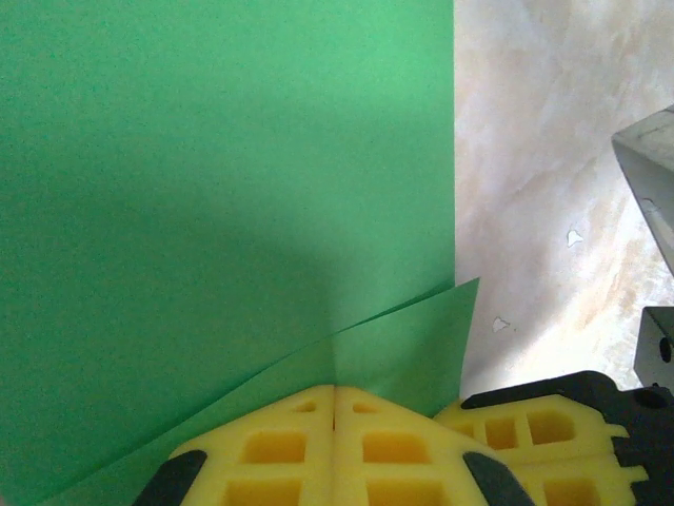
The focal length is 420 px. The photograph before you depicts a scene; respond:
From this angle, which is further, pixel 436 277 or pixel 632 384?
pixel 632 384

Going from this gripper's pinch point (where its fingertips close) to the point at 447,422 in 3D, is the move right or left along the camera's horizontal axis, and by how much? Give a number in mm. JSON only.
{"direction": "right", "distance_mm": 33}

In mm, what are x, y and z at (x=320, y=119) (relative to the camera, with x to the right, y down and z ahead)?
(-2, -24, 72)

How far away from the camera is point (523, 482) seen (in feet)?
0.291

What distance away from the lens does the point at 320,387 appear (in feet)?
0.290

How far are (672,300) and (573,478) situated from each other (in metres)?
0.330

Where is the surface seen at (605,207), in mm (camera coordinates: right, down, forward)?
(116, -21, 173)

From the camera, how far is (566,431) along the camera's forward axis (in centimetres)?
10.0

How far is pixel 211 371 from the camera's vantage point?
0.237ft

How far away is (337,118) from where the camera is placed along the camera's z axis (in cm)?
7.5

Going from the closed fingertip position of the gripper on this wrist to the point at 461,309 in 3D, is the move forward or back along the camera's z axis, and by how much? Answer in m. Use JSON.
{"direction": "forward", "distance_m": 0.025}

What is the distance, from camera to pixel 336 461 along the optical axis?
0.062 metres

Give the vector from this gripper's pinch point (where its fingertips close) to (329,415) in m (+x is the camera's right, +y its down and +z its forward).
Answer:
(-0.001, -0.005, -0.018)

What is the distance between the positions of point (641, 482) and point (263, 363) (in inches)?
3.02

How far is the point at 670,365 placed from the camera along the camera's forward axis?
105mm

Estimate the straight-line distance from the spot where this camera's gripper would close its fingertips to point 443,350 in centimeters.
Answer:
4.0

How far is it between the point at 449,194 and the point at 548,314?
0.094m

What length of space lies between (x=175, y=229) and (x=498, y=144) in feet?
0.285

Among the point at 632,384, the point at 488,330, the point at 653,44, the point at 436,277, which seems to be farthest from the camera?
the point at 632,384

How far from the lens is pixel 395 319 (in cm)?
10.1

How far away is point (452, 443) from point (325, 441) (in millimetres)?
20

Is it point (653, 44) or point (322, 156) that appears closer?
point (322, 156)

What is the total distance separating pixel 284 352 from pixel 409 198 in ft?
0.140

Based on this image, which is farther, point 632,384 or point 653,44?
point 632,384

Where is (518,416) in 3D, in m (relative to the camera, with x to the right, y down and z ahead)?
(0.049, 0.042, 0.107)

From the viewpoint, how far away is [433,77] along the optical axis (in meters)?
0.087

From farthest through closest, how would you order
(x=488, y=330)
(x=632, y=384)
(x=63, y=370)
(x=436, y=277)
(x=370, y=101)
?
(x=632, y=384) > (x=488, y=330) > (x=436, y=277) > (x=370, y=101) > (x=63, y=370)
